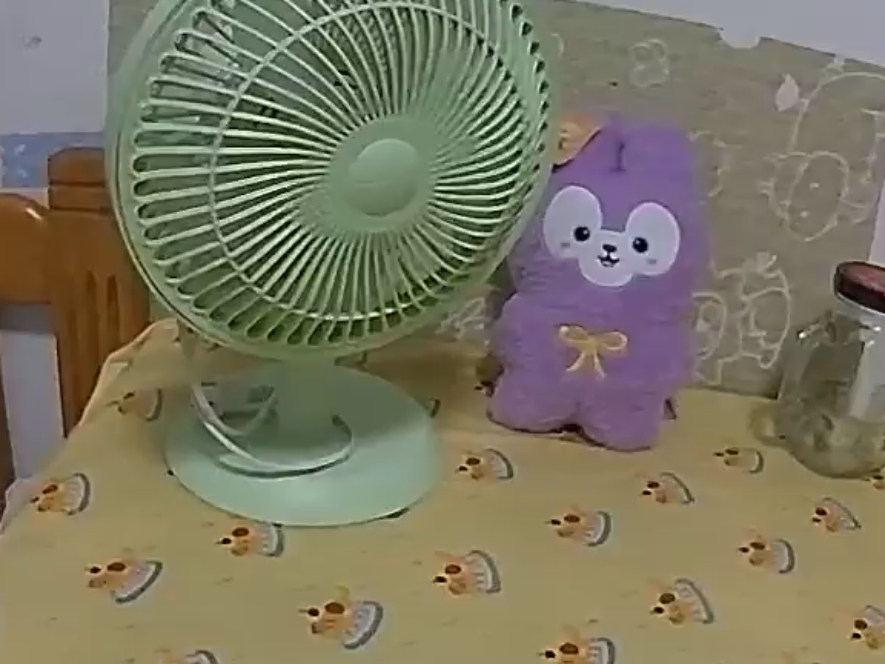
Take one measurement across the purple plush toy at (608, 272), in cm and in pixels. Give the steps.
Actual size ≈ 21.8 cm
Edges: (577, 433), (637, 123)
Apparent size = √((637 − 577)² + (433 − 123)²) = 316 px
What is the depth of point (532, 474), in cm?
58.8
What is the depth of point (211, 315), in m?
0.427
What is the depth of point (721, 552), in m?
0.527
